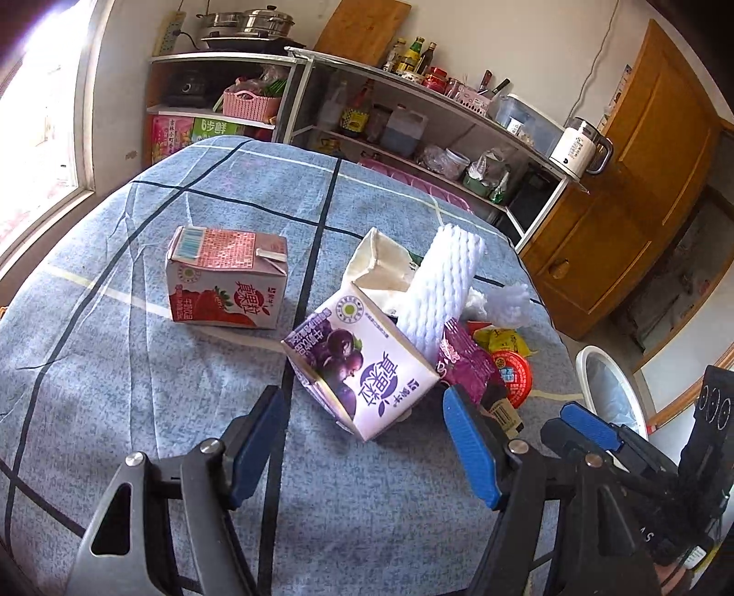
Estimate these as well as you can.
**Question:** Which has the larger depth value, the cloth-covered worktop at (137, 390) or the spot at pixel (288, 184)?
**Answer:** the spot at pixel (288, 184)

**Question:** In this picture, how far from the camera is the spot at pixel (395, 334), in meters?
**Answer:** ~0.140 m

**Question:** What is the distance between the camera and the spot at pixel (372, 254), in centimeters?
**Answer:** ~22.3 cm

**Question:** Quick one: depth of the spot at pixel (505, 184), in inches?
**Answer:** ~42.0 in

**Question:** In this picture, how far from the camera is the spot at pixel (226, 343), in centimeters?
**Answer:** ~16.0 cm

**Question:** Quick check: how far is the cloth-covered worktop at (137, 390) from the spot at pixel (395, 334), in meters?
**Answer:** ~0.147 m

